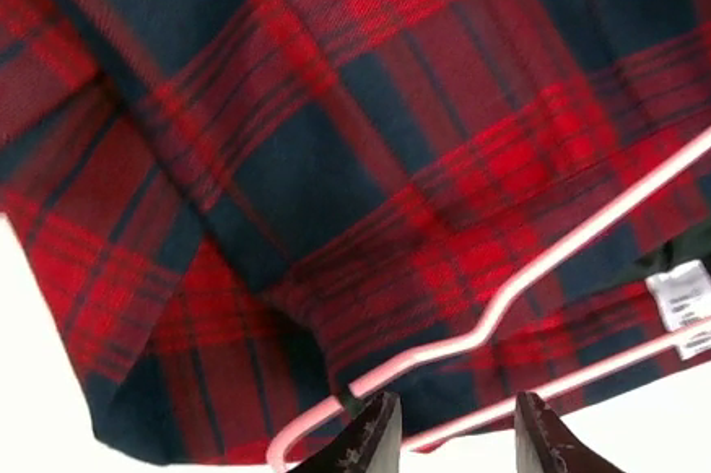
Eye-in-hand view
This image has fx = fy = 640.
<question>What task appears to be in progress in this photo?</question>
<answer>Handling a garment and a hanger</answer>
<question>how far forward must the claw go to be level with the spot near (345, 99)
Round it.</question>
<answer>roughly 5in</answer>
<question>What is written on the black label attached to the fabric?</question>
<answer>The label is white, and its text is illegible.</answer>
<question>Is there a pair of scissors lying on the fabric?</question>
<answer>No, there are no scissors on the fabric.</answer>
